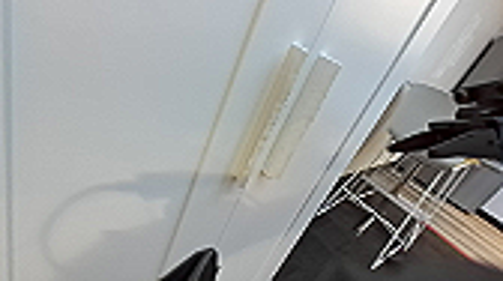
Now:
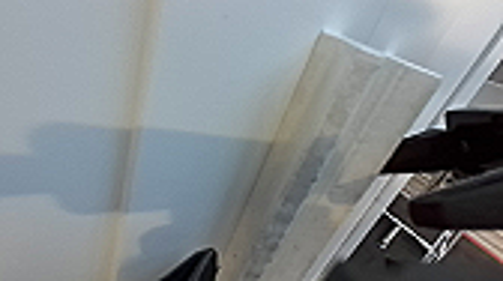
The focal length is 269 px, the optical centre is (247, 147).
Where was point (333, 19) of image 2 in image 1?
[296, 39]
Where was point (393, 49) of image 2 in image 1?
[326, 53]
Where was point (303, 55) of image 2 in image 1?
[285, 51]
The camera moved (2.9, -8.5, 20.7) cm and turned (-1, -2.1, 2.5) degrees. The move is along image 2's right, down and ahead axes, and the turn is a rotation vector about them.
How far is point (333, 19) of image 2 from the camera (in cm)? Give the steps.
Match in image 1: (296, 39)
Lens distortion: small
Corrected for the turn = (296, 39) rotated by (1, 2.1, -2.5) degrees = (302, 30)
Disparity in x = 302 - 333 = -31 px
Pixels from centre = 302 - 247 = 55 px
Depth = (focal length · move right - pixels from centre · move ahead) / disparity = (269 · 2.9 - 55 · 20.7) / (-31) = (780.1 - 1138.5) / (-31) = -358.4 / (-31) = 11.6 cm
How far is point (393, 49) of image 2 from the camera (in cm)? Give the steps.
Match in image 1: (326, 53)
Lens distortion: small
Corrected for the turn = (326, 53) rotated by (1, 2.1, -2.5) degrees = (333, 43)
Disparity in x = 333 - 393 = -60 px
Pixels from centre = 333 - 247 = 86 px
Depth = (focal length · move right - pixels from centre · move ahead) / disparity = (269 · 2.9 - 86 · 20.7) / (-60) = (780.1 - 1780.2) / (-60) = -1000.1 / (-60) = 16.7 cm
